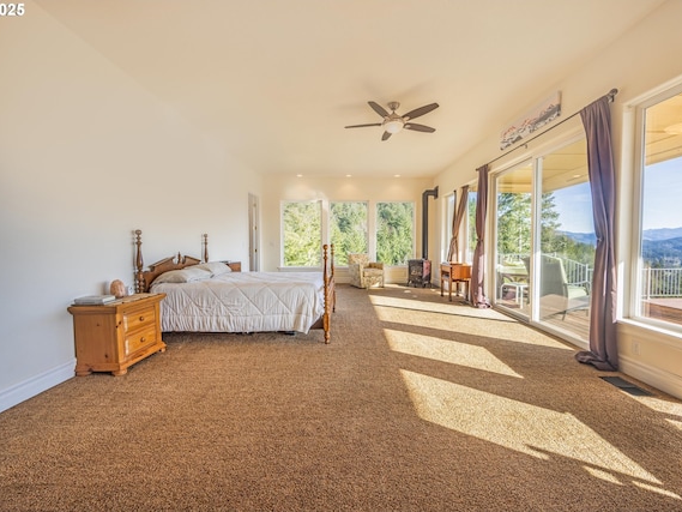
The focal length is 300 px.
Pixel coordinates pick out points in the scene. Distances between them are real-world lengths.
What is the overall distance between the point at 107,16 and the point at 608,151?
435 cm

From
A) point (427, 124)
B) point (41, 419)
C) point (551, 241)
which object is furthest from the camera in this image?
point (427, 124)

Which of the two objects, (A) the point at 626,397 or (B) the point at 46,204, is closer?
(A) the point at 626,397

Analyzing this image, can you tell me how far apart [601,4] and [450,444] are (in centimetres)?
329

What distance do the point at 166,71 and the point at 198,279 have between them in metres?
2.34

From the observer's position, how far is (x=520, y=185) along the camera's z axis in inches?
173

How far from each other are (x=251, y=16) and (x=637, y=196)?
3.58 meters

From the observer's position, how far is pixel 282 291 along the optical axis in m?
3.54

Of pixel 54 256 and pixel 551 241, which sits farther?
pixel 551 241

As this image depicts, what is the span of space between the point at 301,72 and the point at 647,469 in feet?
13.0

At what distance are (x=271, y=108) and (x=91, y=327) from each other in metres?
3.16

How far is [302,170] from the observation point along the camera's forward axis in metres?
7.56

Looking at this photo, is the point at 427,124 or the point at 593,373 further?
the point at 427,124

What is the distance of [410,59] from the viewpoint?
114 inches

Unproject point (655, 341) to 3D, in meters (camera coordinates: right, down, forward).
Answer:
(2.48, 0.67, 2.25)

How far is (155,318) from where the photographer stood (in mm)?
3116

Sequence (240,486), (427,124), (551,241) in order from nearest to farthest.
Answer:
(240,486) → (551,241) → (427,124)

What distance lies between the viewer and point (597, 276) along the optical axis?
8.76ft

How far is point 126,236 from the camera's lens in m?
3.33

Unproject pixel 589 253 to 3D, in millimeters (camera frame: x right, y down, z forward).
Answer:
(2637, -24, 3054)

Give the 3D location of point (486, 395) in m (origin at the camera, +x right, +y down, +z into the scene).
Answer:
(1.09, 1.04, 2.19)

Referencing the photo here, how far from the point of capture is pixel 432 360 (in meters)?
2.85

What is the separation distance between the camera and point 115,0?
228 centimetres
